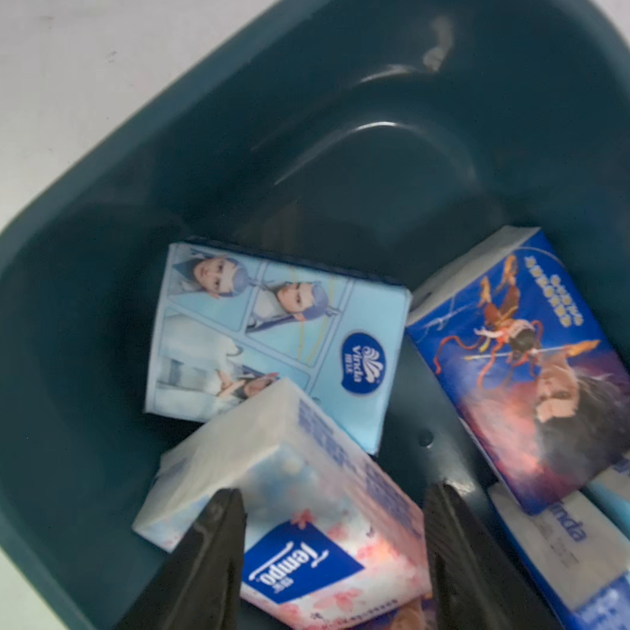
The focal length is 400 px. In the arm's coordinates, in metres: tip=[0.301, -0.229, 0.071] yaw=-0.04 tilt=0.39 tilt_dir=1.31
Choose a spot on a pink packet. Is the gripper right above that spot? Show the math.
Pink packet: pixel (327, 558)
Spot straight below the gripper: (322, 491)
Gap right in the picture ≈ 0.002 m
Gap up in the picture ≈ -0.023 m
Picture right, in the arm's axes = (cos(yaw), sin(yaw)) = (cos(-0.04), sin(-0.04)) = (0.999, -0.040)
Picture up, in the arm's axes = (-sin(yaw), cos(yaw)) = (0.040, 0.999)
Move = gap right · picture right + gap up · picture up = 0.002 · (0.999, -0.040) + (-0.023) · (0.040, 0.999) = (0.001, -0.023) m
Target = tip + move = (0.301, -0.229) + (0.001, -0.023) = (0.302, -0.252) m
Length of the move = √(0.001² + (-0.023)²) = 0.023 m
Lined up (within 0.02 m)? 0.023 ≥ 0.02, so no
